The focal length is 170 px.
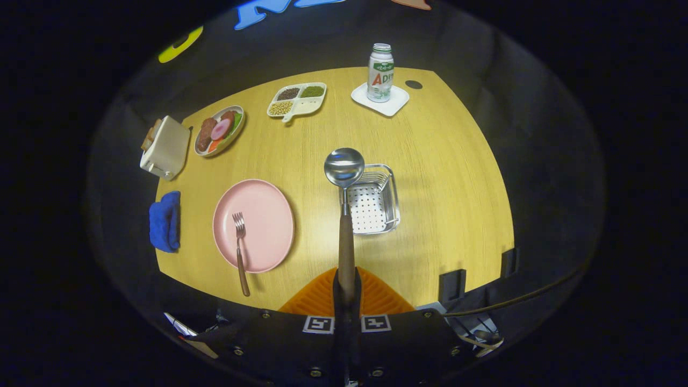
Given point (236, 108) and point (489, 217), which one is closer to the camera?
point (489, 217)

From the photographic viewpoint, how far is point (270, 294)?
0.832 feet

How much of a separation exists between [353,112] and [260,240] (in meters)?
0.393

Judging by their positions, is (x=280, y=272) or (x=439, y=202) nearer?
(x=280, y=272)

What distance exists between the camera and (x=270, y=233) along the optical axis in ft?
0.957

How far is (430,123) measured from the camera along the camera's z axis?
367 mm

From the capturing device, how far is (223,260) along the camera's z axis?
0.910 ft

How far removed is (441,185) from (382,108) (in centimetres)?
25.6

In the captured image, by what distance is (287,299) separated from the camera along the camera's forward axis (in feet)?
0.823

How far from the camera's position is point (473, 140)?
35.1cm

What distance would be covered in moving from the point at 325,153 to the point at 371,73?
9.86 inches

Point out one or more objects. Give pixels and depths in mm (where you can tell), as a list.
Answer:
- cream toaster [165, 147]
- fork [240, 249]: 278 mm
- spoon [344, 177]
- blue cloth [165, 222]
- wire cutlery holder [386, 212]
- wooden table [446, 177]: 319 mm

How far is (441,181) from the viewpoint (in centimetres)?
31.6

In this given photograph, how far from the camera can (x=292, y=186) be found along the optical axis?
327 mm

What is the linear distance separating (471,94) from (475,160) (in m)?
0.461

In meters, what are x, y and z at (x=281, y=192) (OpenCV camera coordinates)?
(-0.133, -0.010, 0.324)

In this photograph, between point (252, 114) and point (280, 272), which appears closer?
point (280, 272)

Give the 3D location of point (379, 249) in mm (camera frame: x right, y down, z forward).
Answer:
(51, 103, 278)
